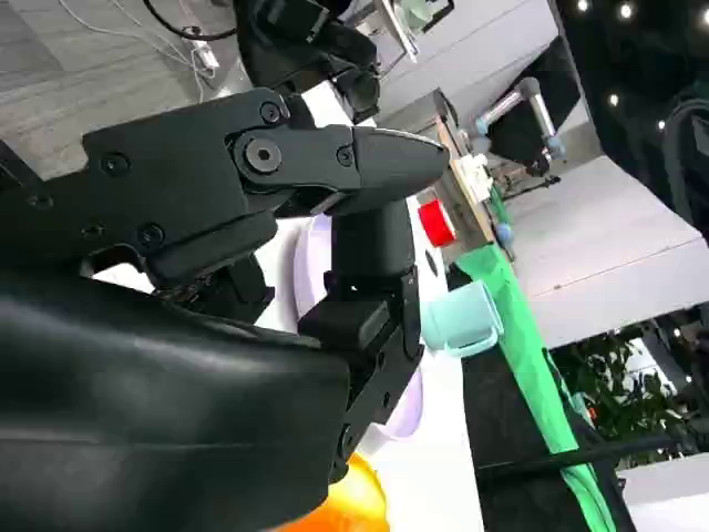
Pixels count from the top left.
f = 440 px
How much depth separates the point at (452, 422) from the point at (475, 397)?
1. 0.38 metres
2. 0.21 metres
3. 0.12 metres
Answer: 1
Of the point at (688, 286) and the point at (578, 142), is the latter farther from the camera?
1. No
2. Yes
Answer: 2
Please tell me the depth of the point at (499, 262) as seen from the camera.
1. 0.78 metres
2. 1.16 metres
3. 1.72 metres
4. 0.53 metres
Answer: 2
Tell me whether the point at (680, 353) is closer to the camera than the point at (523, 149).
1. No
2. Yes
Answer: 1
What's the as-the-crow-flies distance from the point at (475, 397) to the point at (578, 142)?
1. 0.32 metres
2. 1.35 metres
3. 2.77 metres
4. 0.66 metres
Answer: 3
